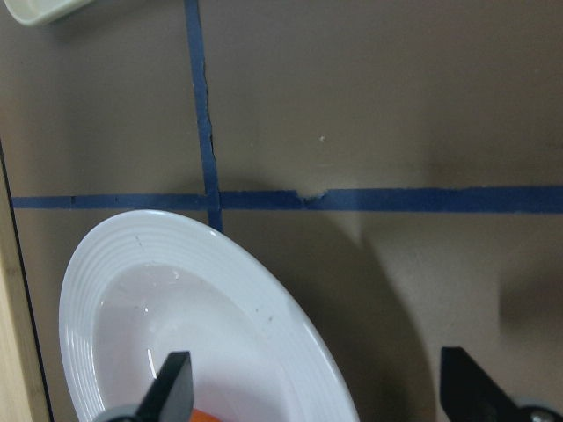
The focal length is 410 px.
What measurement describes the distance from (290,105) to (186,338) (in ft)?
0.508

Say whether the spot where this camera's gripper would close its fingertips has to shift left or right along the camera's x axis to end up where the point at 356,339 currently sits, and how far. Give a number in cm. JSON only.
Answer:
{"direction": "right", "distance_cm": 2.2}

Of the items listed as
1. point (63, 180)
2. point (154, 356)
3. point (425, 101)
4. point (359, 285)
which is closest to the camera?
point (425, 101)

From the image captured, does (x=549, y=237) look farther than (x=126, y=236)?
No

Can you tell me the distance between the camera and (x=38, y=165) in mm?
319

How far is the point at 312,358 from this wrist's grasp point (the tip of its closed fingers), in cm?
0.9

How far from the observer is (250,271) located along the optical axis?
177 mm

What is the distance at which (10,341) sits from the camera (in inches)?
15.22

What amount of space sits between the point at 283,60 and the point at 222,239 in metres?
0.087

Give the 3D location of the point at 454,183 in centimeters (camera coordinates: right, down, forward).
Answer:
(6.4, -1.0, 15.6)

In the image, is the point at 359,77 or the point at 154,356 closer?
the point at 359,77

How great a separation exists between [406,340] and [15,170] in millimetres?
338

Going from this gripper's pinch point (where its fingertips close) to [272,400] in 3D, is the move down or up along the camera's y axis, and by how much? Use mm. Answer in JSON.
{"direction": "down", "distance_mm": 43}

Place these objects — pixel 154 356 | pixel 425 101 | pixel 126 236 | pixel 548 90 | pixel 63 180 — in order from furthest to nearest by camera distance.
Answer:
1. pixel 63 180
2. pixel 154 356
3. pixel 126 236
4. pixel 425 101
5. pixel 548 90

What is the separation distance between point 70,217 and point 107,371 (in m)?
0.117

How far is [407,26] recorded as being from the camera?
155mm

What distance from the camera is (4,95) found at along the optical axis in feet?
1.080

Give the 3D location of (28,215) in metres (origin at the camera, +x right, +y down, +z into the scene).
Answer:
(-0.218, 0.006, 0.342)

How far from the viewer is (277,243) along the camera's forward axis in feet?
0.676

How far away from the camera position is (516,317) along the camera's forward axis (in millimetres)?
152

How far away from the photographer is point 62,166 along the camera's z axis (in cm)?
30.1

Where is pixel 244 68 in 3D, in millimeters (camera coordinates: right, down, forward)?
(-20, -68, 198)

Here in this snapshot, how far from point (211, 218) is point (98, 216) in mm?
109

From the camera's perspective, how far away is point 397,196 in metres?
0.169

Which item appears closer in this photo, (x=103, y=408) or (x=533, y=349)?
(x=533, y=349)

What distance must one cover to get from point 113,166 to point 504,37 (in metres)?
0.232

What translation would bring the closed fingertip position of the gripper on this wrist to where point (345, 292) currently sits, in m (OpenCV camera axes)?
(0.016, -0.021, 0.030)
